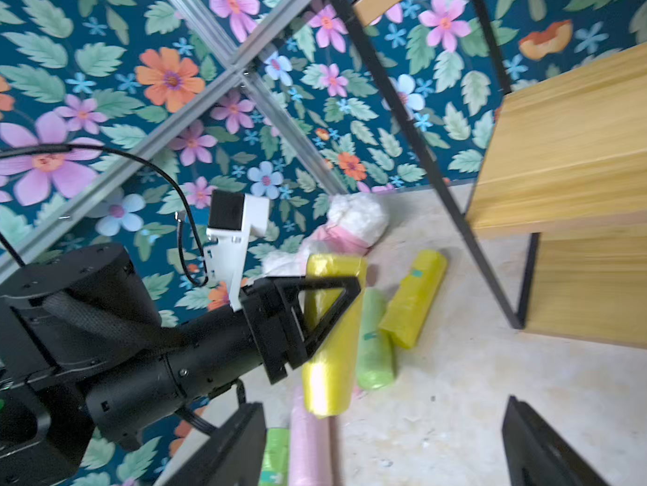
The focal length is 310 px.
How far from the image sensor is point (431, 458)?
1.059 feet

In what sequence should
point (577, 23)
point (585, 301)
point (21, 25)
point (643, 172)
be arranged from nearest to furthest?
point (643, 172), point (585, 301), point (577, 23), point (21, 25)

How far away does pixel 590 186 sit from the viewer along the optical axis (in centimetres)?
19.1

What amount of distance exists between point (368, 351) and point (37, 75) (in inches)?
27.15

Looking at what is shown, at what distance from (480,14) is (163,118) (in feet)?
2.053

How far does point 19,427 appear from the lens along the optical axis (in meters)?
0.215

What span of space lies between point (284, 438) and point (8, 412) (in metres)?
0.289

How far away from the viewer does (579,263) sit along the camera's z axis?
32.2 cm

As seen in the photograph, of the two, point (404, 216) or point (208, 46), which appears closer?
point (404, 216)

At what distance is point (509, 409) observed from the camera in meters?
0.085

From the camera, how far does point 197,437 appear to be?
642mm

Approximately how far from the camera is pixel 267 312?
0.231m

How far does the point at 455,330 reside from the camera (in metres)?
0.396

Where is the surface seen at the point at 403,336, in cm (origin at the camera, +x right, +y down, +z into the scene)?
(11.0, 11.5, 40.6)

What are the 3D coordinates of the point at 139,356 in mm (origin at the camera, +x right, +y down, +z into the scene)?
(-117, 69, 229)

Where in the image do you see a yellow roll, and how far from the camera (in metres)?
(330,354), 0.257 metres

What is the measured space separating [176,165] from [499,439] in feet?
2.357

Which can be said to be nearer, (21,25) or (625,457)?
(625,457)
